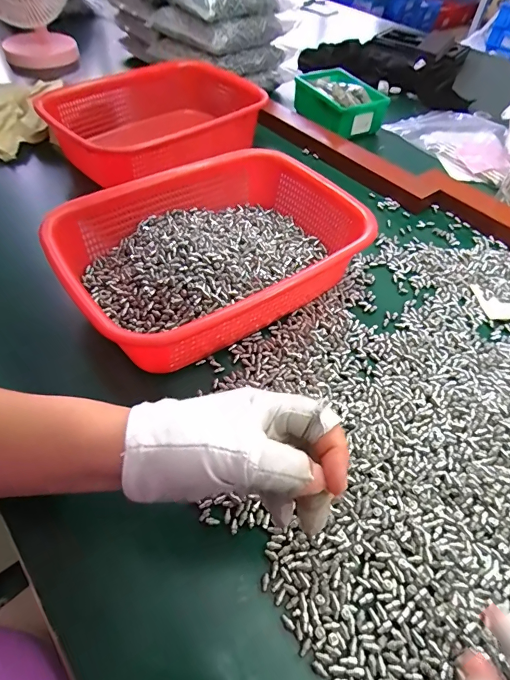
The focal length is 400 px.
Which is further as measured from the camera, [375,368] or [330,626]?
[375,368]

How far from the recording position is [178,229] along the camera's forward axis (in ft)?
1.336

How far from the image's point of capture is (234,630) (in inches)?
9.41

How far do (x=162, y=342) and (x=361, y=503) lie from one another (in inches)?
7.12

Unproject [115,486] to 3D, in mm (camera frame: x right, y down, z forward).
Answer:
(-77, 81, 223)

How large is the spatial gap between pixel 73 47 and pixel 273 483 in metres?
0.968

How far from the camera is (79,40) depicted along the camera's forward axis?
40.14 inches

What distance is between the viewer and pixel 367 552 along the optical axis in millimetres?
267

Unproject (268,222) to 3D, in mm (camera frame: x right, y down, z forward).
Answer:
(16, -140, 478)

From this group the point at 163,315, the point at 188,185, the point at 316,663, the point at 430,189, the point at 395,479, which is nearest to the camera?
the point at 316,663

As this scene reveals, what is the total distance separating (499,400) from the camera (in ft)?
1.130

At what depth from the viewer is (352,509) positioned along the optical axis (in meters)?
0.280

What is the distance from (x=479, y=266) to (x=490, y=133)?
0.347 meters

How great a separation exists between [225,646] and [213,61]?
77.0cm

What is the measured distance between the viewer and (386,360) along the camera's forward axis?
1.219 ft

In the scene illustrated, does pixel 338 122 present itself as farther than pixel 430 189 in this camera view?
Yes

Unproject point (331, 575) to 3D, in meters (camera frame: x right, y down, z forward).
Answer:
(0.049, 0.150, 0.256)

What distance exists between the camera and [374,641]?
0.238 meters

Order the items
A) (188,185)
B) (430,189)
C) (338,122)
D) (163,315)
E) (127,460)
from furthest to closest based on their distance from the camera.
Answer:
1. (338,122)
2. (430,189)
3. (188,185)
4. (163,315)
5. (127,460)

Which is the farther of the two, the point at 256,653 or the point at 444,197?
the point at 444,197

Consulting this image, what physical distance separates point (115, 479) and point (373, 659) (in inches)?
7.20

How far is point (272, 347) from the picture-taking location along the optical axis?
37.4 cm

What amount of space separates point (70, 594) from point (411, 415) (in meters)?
0.280
